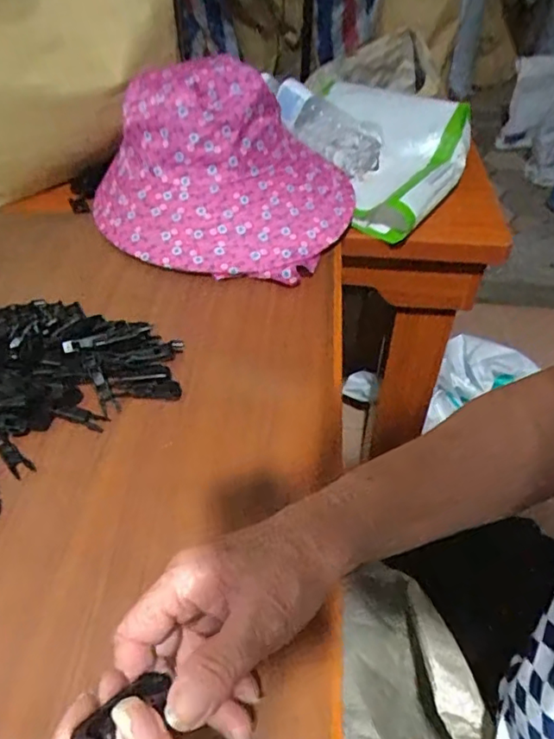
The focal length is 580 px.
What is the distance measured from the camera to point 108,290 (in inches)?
23.71

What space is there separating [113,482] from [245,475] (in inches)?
3.87

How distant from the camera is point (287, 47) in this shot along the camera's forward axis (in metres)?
2.53

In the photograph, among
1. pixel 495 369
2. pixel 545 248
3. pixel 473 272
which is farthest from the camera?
pixel 545 248

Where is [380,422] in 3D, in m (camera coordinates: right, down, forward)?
(0.161, 0.082, 0.890)

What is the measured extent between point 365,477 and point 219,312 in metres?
0.30

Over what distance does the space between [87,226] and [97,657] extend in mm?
465

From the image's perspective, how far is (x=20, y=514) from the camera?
1.324 ft

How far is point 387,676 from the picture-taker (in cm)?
52.7

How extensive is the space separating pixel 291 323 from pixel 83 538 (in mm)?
278

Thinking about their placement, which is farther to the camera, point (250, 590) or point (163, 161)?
point (163, 161)

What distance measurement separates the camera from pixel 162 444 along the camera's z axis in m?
0.45

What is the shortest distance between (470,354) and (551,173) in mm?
1321

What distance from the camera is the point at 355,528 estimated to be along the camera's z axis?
11.49 inches

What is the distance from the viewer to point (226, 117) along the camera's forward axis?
630mm

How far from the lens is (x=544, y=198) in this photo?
2212 millimetres

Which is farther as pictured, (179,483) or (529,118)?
(529,118)

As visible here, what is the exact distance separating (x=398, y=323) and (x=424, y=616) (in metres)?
0.46

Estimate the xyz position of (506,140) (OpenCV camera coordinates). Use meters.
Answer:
(0.991, -0.991, 2.491)

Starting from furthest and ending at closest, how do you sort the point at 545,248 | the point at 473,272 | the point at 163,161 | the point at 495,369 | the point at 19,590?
the point at 545,248 → the point at 495,369 → the point at 473,272 → the point at 163,161 → the point at 19,590

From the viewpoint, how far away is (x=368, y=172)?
0.77 meters

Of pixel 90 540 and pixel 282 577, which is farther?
pixel 90 540

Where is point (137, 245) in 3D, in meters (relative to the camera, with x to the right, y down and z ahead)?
(-0.152, -0.135, 0.629)
